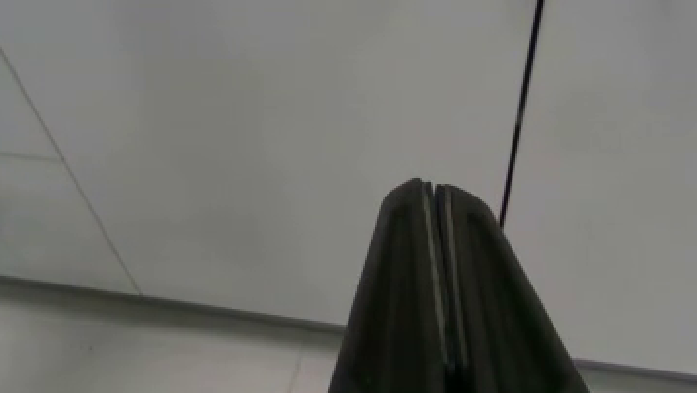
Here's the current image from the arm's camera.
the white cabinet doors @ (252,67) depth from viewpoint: 48 cm
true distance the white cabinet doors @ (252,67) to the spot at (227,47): 2 cm
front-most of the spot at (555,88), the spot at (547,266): the spot at (555,88)
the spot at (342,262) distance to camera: 65 cm
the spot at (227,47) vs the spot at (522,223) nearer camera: the spot at (227,47)
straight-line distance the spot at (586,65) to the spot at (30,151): 49 cm
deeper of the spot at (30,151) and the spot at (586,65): the spot at (30,151)
